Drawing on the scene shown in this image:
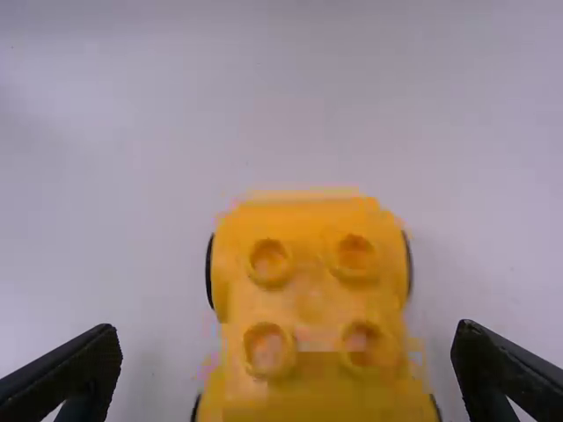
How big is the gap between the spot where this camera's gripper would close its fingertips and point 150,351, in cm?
5.5

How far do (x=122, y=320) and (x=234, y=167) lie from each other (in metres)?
0.079

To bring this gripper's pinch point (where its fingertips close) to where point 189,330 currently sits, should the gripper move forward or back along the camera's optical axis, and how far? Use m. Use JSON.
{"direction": "forward", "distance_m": 0.028}

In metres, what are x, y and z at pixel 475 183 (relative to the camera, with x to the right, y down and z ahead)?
(0.083, -0.014, 0.147)

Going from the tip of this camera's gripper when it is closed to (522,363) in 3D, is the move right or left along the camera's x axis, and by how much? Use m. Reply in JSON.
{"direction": "right", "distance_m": 0.047}

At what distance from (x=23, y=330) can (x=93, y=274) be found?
0.030 metres

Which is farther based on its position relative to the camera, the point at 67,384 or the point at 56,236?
the point at 56,236

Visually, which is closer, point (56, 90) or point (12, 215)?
point (12, 215)

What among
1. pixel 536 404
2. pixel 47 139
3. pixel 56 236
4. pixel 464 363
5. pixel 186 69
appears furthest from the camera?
pixel 186 69

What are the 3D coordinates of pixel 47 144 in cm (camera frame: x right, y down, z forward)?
(-12.1, -3.6, 17.5)

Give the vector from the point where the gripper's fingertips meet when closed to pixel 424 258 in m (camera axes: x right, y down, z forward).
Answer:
(0.053, -0.018, 0.036)

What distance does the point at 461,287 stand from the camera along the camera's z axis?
0.410 ft

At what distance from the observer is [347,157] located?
0.159 m

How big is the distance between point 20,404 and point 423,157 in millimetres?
158

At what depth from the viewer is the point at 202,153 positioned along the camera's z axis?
0.543 feet

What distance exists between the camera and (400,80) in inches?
7.24

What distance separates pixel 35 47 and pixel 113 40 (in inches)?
2.02

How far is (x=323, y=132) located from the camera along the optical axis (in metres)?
0.168

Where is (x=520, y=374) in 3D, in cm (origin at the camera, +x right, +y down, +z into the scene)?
(4.7, 3.2, 6.8)

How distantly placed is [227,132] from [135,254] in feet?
0.240

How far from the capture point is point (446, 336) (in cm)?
11.7

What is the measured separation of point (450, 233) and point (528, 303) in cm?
3.5

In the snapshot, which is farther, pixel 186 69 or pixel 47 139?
pixel 186 69

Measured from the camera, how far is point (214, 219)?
0.146 metres

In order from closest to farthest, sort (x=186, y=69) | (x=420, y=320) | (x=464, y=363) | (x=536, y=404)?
(x=536, y=404) → (x=464, y=363) → (x=420, y=320) → (x=186, y=69)

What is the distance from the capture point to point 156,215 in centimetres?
14.9

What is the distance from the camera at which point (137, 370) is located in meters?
0.117
